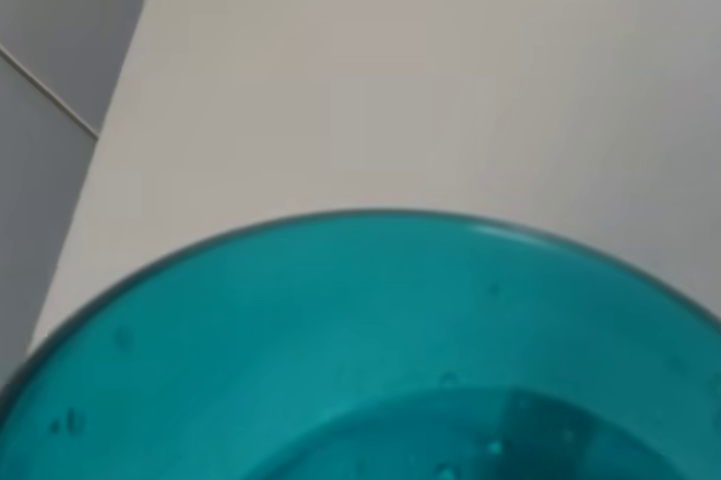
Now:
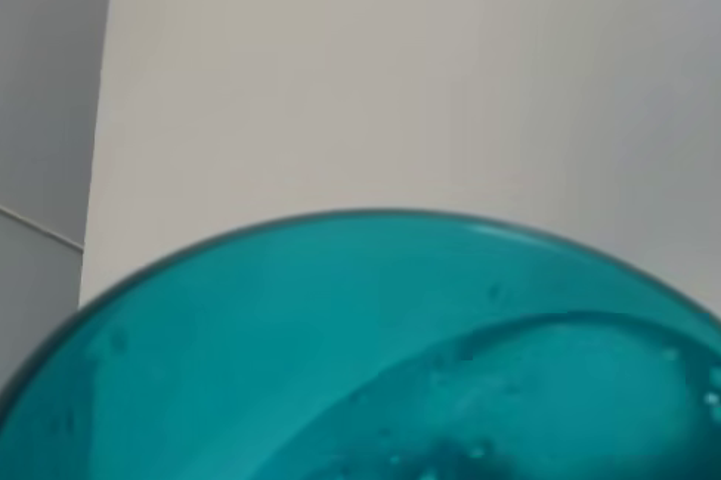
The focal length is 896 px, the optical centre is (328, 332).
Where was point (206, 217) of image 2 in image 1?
[242, 131]
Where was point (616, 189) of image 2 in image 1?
[692, 195]
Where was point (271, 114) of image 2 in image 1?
[336, 43]
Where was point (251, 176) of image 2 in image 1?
[302, 100]
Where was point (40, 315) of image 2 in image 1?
[34, 192]
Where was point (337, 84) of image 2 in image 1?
[415, 29]
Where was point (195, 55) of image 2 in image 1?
out of view
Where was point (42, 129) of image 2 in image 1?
[82, 4]
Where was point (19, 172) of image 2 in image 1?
[50, 41]
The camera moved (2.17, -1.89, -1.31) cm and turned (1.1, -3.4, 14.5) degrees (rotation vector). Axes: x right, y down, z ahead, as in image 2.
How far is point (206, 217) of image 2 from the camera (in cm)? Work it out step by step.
In image 1: (242, 131)
Lens distortion: small
With the camera's turn undone = (242, 131) rotated by (-1.1, 3.4, -14.5) degrees = (250, 171)
Parallax in y = 171 − 217 = -46 px
Pixels from centre = 171 − 332 = -161 px
Depth = (focal length × move down − pixels from centre × move ahead) ÷ parallax = (896 × (-1.89) − (-161) × (-1.31)) ÷ (-46) = (-1693.44 − 210.91) ÷ (-46) = -1904.35 ÷ (-46) = 41.4 cm
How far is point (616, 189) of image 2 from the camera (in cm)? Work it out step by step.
In image 1: (692, 195)
Lens distortion: small
With the camera's turn undone = (692, 195) rotated by (-1.1, 3.4, -14.5) degrees = (708, 114)
Parallax in x = 708 − 616 = 92 px
Pixels from centre = 708 − 328 = 380 px
Depth = (focal length × move right − pixels from centre × move ahead) ÷ parallax = (896 × 2.17 − 380 × (-1.31)) ÷ 92 = (1944.32 − (-497.8)) ÷ 92 = 2442.12 ÷ 92 = 26.5 cm
